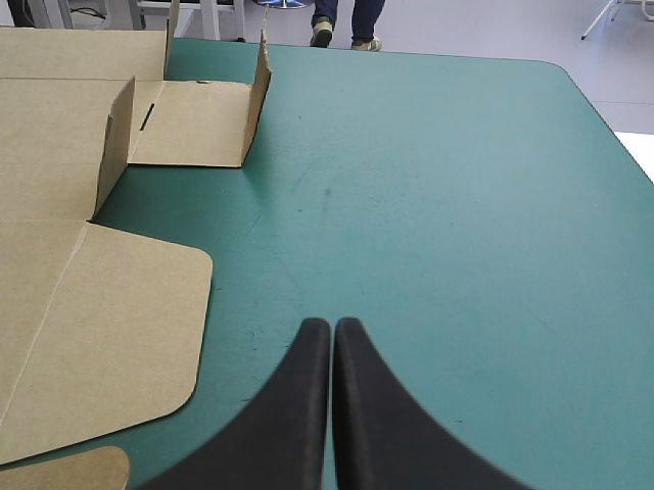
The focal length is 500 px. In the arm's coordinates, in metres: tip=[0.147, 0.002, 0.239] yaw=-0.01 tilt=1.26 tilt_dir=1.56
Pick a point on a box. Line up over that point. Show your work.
Box: pixel (93, 317)
Spot straight below the gripper: below the image
Gap right in the image ≈ -0.148 m
Gap up in the image ≈ 0.140 m
Image right, in the arm's axes = (cos(yaw), sin(yaw)) = (cos(-0.01), sin(-0.01)) = (1.000, -0.010)
Image up, in the arm's axes = (-sin(yaw), cos(yaw)) = (0.010, 1.000)
Move = gap right × image right + gap up × image up = -0.148 × (1.000, -0.010) + 0.140 × (0.010, 1.000) = (-0.147, 0.141) m
Goal = tip + move = (0.147, 0.002) + (-0.147, 0.141) = (0.000, 0.143) m
Distance to move = √((-0.147)² + 0.141²) = 0.204 m
Lined up before moving (within 0.02 m)? 0.204 ≥ 0.02, so no
